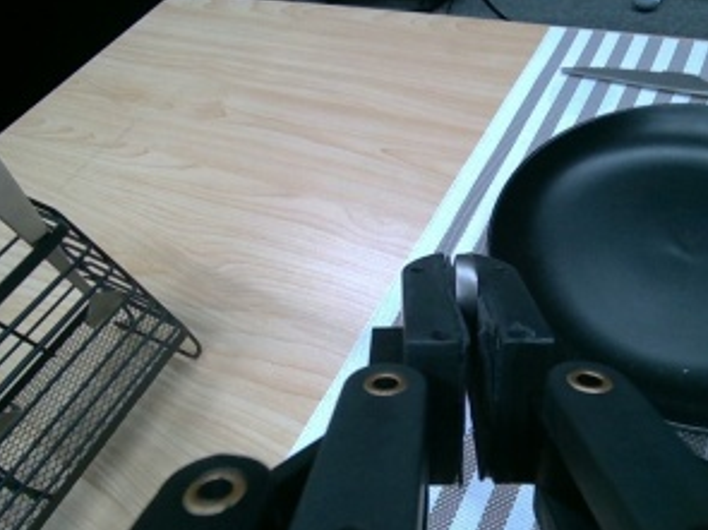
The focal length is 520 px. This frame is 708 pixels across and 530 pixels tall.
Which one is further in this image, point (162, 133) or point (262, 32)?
point (262, 32)

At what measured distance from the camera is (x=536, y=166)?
0.316m

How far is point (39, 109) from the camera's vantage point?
59.3 cm

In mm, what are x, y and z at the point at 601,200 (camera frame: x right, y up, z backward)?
(152, 40, -304)

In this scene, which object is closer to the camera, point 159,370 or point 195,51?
point 159,370

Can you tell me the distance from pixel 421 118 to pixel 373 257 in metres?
0.136

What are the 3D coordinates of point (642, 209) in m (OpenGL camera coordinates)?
(0.172, 0.033, -0.293)

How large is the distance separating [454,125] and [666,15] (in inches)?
54.23

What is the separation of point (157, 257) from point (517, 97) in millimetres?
299

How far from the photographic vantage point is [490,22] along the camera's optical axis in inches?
18.24

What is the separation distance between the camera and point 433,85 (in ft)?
1.416

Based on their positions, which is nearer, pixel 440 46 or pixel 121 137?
pixel 440 46

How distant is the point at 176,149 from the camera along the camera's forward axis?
18.83 inches

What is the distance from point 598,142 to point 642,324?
12.5 centimetres

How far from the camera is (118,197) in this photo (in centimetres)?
46.0

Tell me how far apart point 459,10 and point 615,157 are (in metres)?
1.534

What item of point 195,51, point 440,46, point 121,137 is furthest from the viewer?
point 195,51

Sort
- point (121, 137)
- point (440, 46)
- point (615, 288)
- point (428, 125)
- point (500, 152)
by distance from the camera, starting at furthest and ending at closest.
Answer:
point (121, 137) > point (440, 46) > point (428, 125) > point (500, 152) > point (615, 288)

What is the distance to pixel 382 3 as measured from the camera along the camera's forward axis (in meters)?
1.692

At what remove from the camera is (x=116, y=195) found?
46.3 centimetres

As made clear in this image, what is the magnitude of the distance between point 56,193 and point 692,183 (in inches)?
19.87

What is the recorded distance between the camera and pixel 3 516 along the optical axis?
315 millimetres

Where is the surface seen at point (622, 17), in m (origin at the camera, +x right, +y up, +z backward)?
(0.769, 0.708, -1.401)
